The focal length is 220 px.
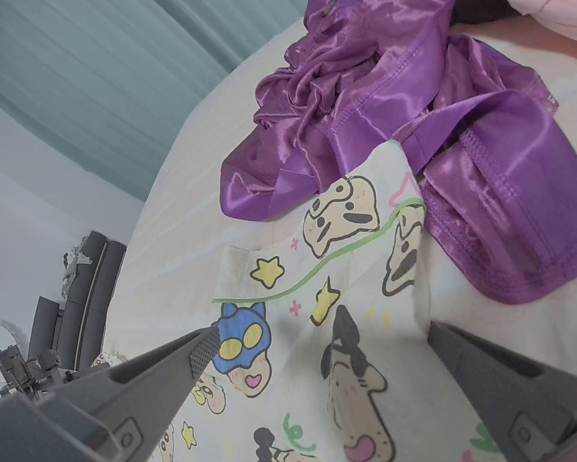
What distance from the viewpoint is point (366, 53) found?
0.388 feet

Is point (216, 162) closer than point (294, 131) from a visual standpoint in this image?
No

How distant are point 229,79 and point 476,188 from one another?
0.979 m

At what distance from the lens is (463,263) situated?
78 mm

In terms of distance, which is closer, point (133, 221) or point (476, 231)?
point (476, 231)

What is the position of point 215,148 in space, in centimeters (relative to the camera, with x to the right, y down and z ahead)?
(-13.2, -14.4, 37.8)

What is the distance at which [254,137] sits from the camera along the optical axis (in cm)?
24.3

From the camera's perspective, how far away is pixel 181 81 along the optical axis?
3.686 ft

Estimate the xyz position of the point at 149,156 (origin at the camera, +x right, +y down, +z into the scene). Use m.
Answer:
(-1.139, -0.577, 1.614)

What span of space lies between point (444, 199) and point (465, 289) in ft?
0.138

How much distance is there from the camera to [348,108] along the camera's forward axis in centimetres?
12.4

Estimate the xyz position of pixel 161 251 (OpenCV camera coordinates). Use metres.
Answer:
(-0.205, 0.034, 0.338)

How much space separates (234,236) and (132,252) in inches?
18.87

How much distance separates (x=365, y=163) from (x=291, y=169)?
59mm

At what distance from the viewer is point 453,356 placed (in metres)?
0.062

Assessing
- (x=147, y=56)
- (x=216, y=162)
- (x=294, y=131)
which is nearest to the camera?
(x=294, y=131)

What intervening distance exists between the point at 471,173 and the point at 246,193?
168 mm

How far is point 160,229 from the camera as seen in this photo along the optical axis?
40.0 cm

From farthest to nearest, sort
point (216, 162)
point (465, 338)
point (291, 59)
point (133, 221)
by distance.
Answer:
point (133, 221)
point (216, 162)
point (291, 59)
point (465, 338)

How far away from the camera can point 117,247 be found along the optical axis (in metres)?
1.726

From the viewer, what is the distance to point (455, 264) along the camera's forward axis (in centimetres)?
8.2

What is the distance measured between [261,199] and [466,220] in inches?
5.67

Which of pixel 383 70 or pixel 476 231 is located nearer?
pixel 476 231
